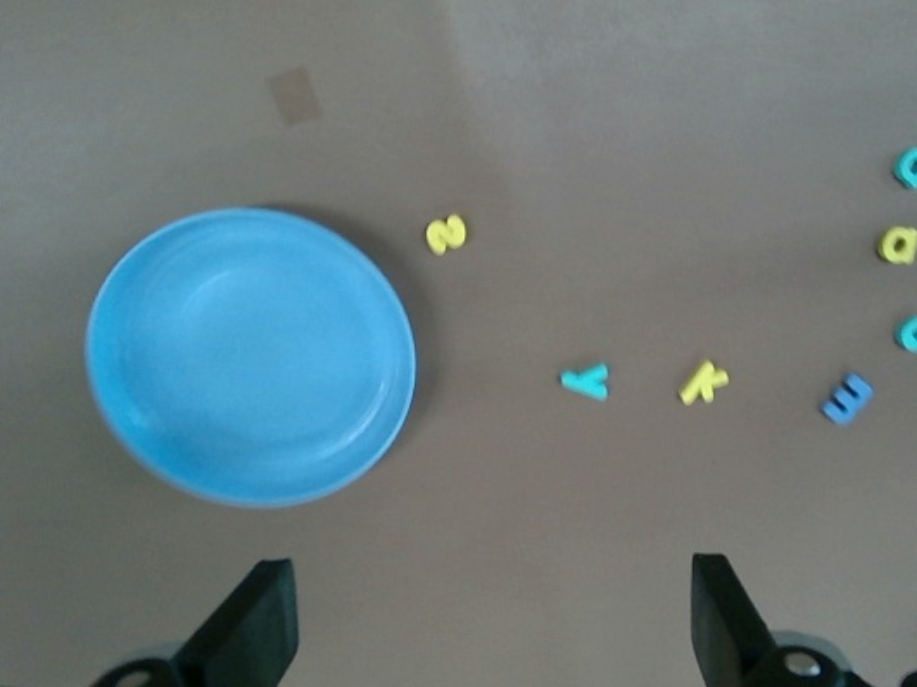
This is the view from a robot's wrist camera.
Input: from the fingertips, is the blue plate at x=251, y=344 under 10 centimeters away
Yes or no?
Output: no
